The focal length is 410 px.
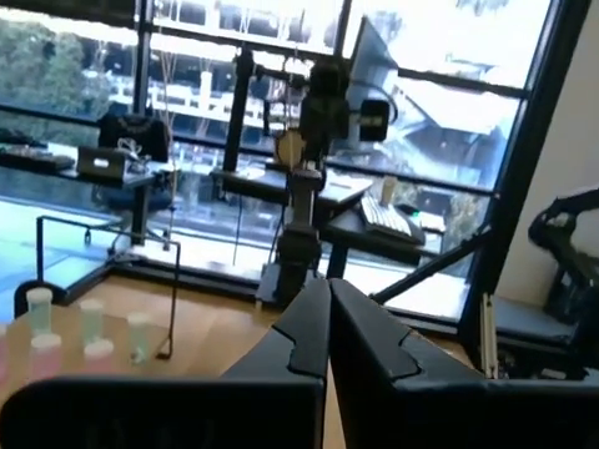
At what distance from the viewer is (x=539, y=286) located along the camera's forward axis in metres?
3.220

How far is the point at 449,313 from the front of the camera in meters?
0.888

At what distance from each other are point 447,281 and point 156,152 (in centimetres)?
243.3

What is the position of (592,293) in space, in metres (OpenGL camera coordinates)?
(0.565, -0.134, -0.783)

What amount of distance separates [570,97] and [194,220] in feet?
9.708

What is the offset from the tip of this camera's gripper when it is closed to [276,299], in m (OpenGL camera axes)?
(-0.054, -0.128, -0.682)

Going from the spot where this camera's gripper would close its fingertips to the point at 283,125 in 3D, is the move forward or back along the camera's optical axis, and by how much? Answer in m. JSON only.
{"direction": "forward", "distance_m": 0.509}

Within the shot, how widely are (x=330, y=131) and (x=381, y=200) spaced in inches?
42.20

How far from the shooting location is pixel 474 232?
77.6 cm

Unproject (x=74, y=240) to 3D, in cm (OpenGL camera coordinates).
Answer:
(-185.4, -12.8, -326.1)

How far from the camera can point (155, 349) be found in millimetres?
533

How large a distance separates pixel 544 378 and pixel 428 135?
261.0 cm

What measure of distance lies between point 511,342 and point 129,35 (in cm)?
338.0

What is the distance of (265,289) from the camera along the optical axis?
822mm

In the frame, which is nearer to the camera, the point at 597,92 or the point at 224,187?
the point at 224,187

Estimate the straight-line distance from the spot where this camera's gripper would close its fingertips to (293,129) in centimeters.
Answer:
52.7

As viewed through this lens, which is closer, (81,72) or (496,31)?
(496,31)

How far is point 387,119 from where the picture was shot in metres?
0.610

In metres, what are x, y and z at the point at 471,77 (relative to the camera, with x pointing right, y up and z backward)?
(1.278, 1.095, -3.033)

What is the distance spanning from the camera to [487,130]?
123.30 inches

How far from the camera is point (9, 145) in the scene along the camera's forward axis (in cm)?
216.4

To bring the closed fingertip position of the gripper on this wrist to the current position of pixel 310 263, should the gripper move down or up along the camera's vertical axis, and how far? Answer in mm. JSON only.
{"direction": "down", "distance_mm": 55}

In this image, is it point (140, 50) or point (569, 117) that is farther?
point (140, 50)

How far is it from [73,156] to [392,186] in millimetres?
1626

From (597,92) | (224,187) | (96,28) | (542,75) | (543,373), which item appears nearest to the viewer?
(542,75)

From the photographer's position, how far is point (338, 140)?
61.1 cm

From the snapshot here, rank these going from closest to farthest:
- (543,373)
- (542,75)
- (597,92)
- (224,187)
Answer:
(542,75)
(543,373)
(224,187)
(597,92)
